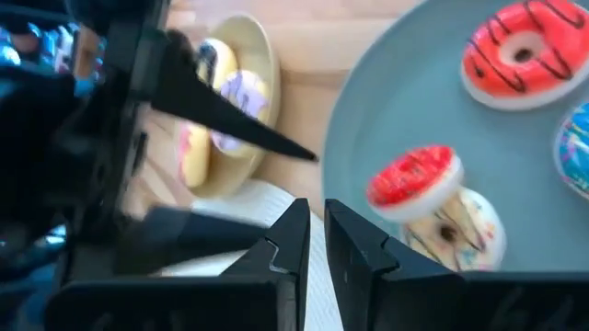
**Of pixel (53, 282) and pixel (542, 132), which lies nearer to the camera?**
pixel (53, 282)

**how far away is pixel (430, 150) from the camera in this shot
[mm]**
138

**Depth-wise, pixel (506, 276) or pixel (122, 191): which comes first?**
pixel (506, 276)

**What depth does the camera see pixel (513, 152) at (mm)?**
139

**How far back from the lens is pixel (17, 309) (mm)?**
104

